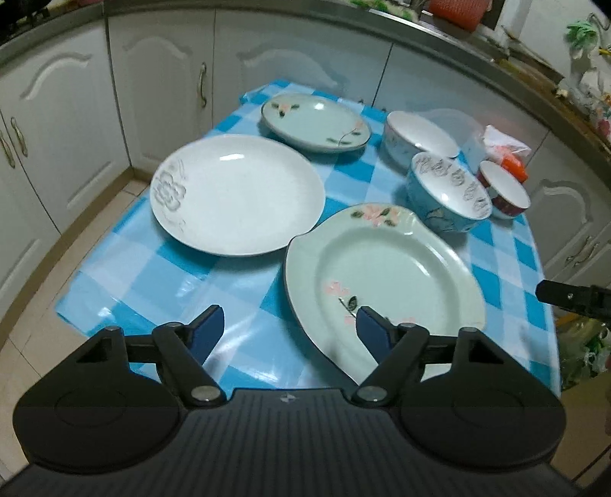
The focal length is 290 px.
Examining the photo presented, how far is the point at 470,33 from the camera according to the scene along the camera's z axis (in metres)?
0.64

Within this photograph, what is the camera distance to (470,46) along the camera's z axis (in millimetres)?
659

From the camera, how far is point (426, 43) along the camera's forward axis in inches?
15.35

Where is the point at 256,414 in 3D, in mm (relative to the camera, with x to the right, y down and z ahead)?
(-7, 37, 52)

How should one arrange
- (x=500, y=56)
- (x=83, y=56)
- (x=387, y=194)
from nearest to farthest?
(x=387, y=194) < (x=83, y=56) < (x=500, y=56)

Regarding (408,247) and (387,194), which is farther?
(387,194)

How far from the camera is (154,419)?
4.6cm

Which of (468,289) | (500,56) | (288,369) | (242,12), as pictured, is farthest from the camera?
(500,56)

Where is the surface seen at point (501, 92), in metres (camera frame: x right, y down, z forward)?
(0.428, -0.299, 0.397)

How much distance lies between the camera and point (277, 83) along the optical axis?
546mm

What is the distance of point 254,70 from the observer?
578mm

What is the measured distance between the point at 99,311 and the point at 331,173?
317 millimetres

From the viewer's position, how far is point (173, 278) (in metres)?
0.24

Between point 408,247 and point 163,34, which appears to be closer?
point 408,247

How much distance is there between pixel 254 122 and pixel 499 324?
1.483 feet

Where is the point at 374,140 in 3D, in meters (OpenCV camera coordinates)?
(0.145, -0.172, 0.454)

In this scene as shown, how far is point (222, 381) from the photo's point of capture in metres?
0.20

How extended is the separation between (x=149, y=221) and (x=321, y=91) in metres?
0.47

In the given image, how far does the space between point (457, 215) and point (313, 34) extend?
466 mm

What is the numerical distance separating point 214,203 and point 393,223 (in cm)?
19.2

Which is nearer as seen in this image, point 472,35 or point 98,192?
point 472,35

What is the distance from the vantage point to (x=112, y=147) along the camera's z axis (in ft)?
2.83

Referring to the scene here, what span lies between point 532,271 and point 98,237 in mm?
1234
